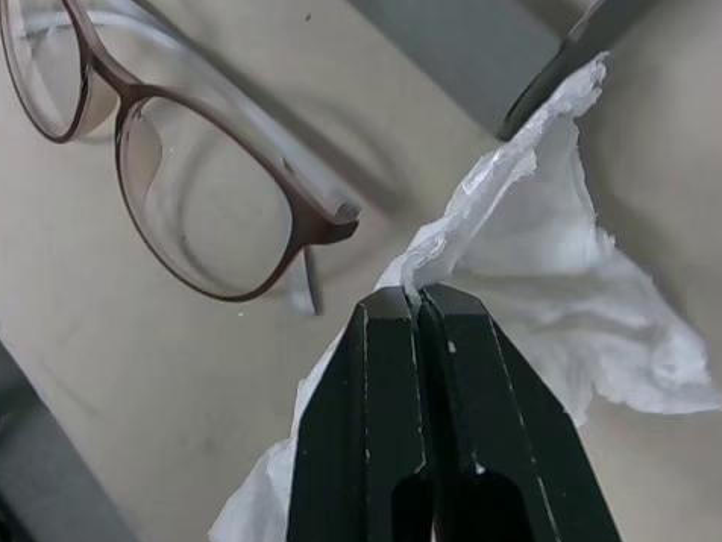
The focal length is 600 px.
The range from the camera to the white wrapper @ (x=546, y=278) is 11.3 centimeters.
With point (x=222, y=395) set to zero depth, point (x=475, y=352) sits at -6.4 centimeters.
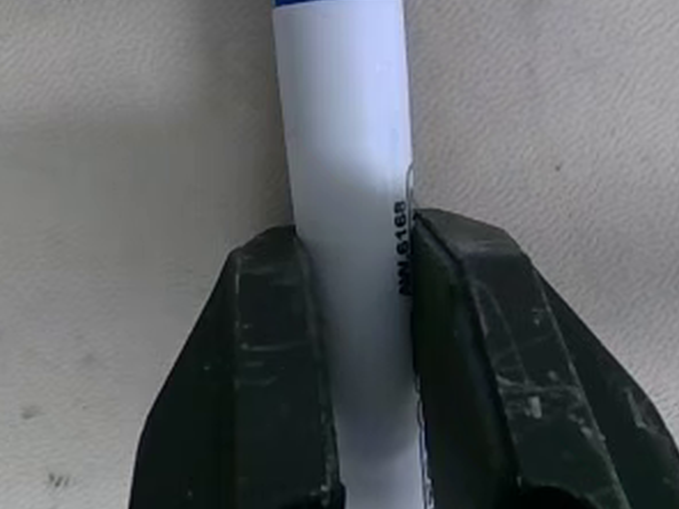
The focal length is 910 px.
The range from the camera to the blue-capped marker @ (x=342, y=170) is 9.3 centimeters.
